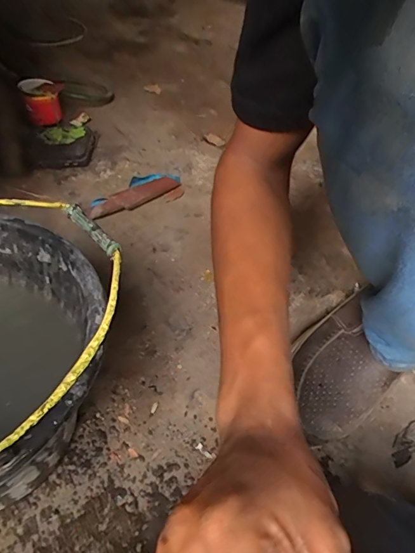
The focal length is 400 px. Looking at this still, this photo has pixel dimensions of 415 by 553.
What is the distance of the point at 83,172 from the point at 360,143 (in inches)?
26.14

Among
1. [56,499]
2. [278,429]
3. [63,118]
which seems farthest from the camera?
[63,118]

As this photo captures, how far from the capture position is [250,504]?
17.6cm

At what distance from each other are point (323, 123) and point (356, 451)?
0.40m

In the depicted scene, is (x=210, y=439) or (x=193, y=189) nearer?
(x=210, y=439)

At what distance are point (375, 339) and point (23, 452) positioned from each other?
0.34 metres

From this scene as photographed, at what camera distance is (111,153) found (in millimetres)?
800

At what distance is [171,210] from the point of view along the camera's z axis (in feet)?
2.44

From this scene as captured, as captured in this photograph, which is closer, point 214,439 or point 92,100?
point 214,439

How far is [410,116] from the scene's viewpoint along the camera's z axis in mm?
161

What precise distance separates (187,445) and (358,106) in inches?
16.27

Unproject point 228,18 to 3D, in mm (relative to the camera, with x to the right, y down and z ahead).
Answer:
(67, -833, 1303)

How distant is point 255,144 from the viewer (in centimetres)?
35.2

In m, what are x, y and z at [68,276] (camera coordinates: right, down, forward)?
(-0.139, 0.000, 0.404)

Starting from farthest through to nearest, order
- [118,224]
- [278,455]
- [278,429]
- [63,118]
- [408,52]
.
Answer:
[63,118], [118,224], [278,429], [278,455], [408,52]

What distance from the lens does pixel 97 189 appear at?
78.2 centimetres

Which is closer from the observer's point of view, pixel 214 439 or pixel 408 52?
pixel 408 52

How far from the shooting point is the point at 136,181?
748 millimetres

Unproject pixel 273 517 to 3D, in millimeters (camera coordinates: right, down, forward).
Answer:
(29, 106, 177)

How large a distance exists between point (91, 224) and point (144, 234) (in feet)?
1.01

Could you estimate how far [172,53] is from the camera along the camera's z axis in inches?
45.78

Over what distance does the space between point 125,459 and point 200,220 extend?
41.7 cm

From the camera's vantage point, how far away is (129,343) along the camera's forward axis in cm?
55.6
